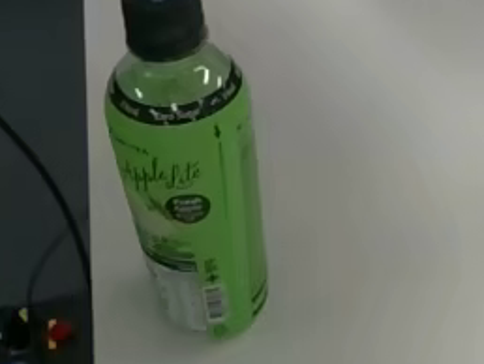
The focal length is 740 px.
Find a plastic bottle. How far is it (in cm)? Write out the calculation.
Position in the image: (179, 124)
Endpoints: (117, 163), (255, 147)
Size in pixels = sqrt((255 - 117)**2 + (163 - 147)**2) = 139 px
True size ~ 5.9 cm
Distance = focal length * true size / size in pixels = 740 * 5.9 / 139 = 31.4 cm
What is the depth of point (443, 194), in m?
0.480
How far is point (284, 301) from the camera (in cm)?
41.9
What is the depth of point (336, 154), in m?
0.503
